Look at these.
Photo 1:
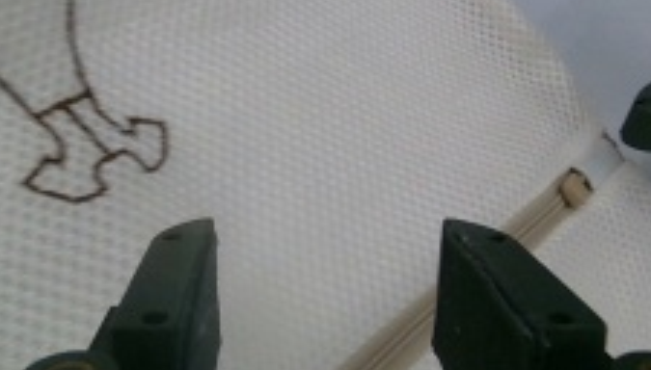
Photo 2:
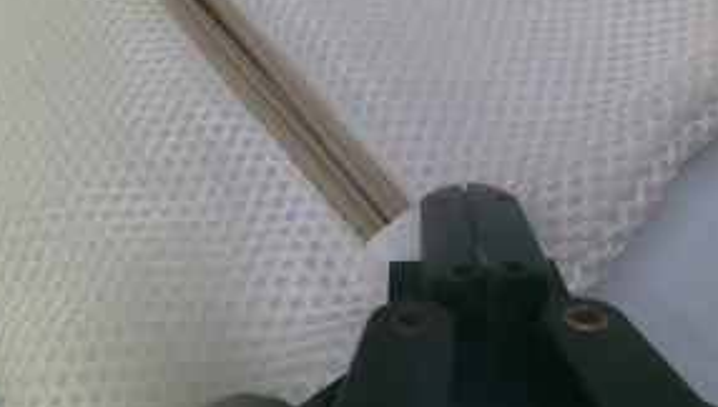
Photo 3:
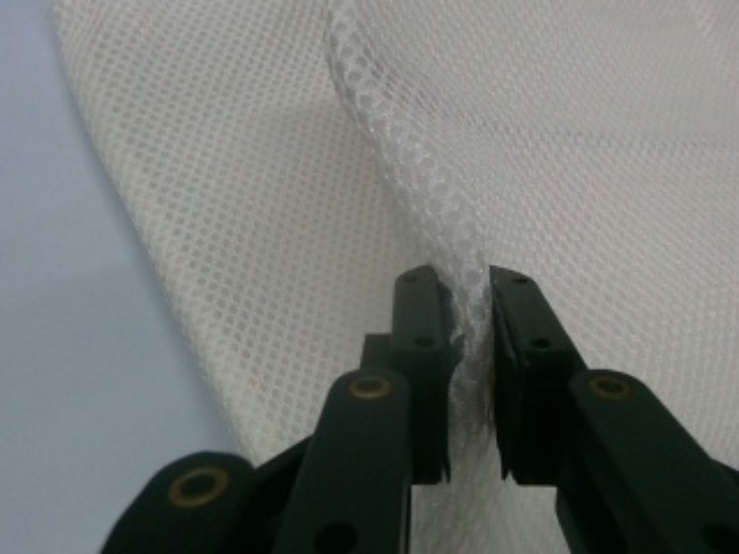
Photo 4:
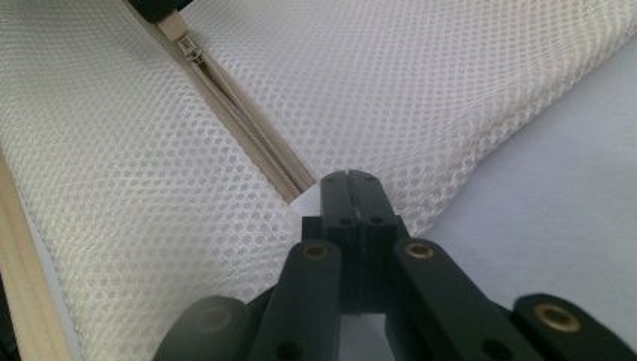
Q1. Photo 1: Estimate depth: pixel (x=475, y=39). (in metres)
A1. 0.272 m

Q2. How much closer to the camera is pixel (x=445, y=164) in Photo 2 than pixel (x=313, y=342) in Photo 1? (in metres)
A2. 0.075 m

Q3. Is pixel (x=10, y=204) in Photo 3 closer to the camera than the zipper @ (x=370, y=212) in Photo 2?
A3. no

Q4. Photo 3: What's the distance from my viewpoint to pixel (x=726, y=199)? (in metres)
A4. 0.187 m

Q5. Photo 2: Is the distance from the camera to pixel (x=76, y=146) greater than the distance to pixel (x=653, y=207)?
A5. yes

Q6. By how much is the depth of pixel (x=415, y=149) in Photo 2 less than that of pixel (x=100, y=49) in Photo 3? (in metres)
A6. 0.062 m

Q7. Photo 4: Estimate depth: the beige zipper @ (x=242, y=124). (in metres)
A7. 0.128 m

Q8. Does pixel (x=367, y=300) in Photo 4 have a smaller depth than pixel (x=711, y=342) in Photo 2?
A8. yes

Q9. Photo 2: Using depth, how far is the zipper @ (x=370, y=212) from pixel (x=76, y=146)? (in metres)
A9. 0.073 m

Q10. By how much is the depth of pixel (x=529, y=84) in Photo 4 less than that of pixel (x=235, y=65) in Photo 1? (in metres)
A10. 0.100 m

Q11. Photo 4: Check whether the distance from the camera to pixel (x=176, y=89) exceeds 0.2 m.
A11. no

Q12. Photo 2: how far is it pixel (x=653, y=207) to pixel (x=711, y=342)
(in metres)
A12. 0.035 m

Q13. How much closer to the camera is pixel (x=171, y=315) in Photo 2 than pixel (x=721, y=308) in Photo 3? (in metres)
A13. 0.075 m

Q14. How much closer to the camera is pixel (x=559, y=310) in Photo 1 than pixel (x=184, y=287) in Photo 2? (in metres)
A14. 0.026 m

